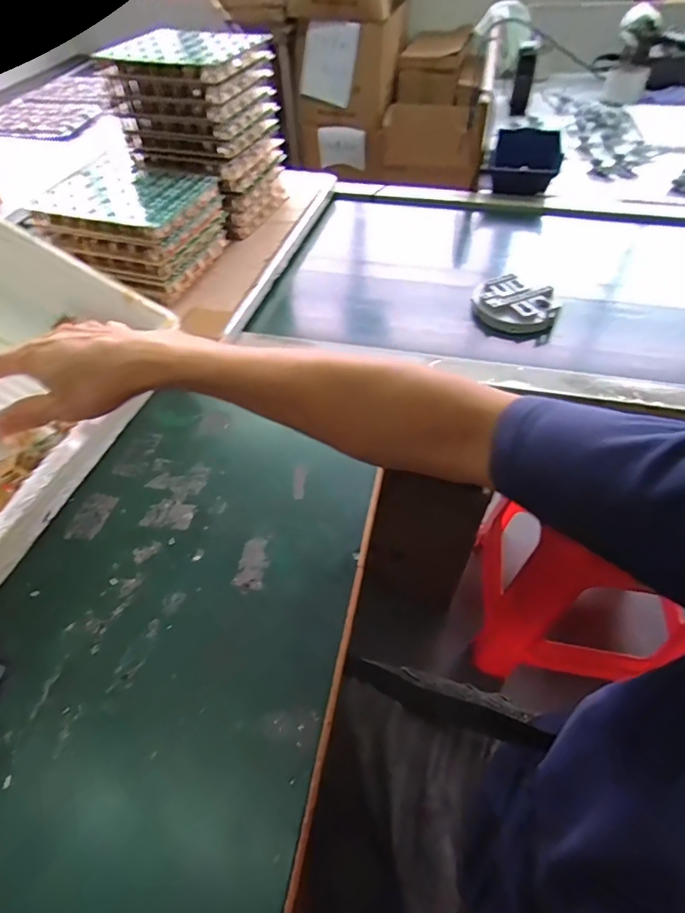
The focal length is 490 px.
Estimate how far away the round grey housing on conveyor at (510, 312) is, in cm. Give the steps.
Endpoints: (470, 307), (560, 307)
Real size ≈ 11.5 cm
Apparent size = 560 − 470 = 90 px
Depth = focal length × real size ÷ apparent size = 490 × 11.5 ÷ 90 = 62.6 cm
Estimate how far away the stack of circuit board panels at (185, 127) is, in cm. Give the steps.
Endpoints: (228, 32), (230, 240)
Real size ≈ 29.1 cm
Apparent size = √((230 − 228)² + (240 − 32)²) = 208 px
Depth = focal length × real size ÷ apparent size = 490 × 29.1 ÷ 208 = 68.6 cm
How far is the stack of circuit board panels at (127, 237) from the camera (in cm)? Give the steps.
Endpoints: (66, 177), (217, 259)
Real size ≈ 21.5 cm
Apparent size = √((217 − 66)² + (259 − 177)²) = 172 px
Depth = focal length × real size ÷ apparent size = 490 × 21.5 ÷ 172 = 61.2 cm
